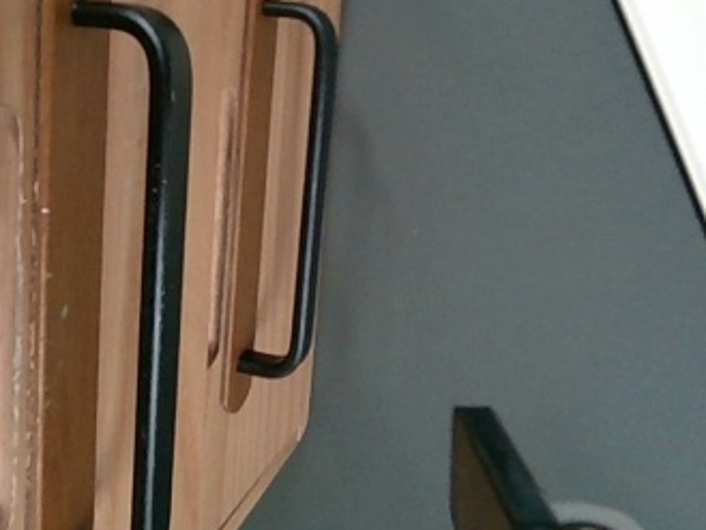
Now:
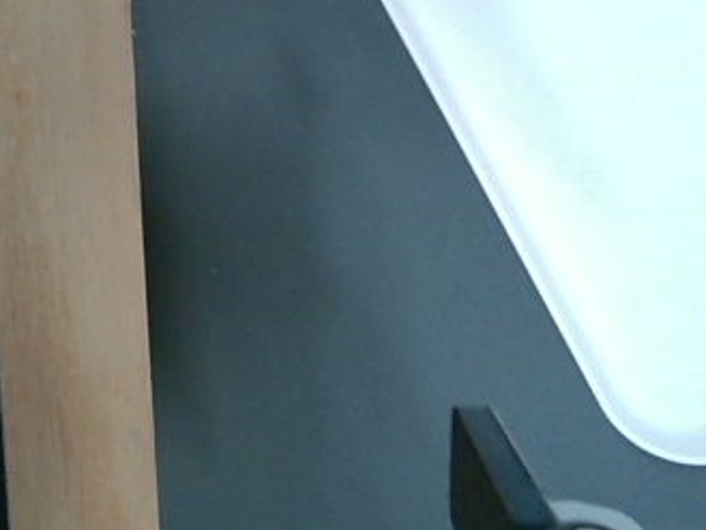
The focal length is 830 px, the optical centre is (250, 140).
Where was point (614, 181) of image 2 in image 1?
out of view
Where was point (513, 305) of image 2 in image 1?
[702, 288]
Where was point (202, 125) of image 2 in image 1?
[428, 104]
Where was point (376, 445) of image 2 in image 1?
[555, 391]
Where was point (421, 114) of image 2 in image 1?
[644, 119]
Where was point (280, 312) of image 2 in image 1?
[480, 273]
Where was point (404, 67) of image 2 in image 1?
[634, 77]
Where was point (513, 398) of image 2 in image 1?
[689, 363]
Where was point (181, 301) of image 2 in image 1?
[383, 255]
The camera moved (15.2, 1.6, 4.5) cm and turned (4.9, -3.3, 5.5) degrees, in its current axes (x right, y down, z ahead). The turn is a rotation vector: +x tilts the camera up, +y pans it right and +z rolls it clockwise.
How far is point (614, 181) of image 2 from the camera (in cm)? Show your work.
Same point in image 1: out of view, so can't triangulate
Depth ≈ 33.6 cm
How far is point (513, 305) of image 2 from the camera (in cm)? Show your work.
Same point in image 1: (702, 288)
Lens distortion: small
With the camera's turn undone = (702, 288) rotated by (-4.9, 3.3, -5.5) degrees = (791, 320)
Disparity in x = 791 − 513 = 278 px
Pixels from centre = 791 − 250 = 541 px
Depth = (focal length × move right − pixels from centre × move ahead) / disparity = (830 × 15.2 − 541 × 4.5) / 278 = (12616 − 2434.5) / 278 = 10181.5 / 278 = 36.6 cm
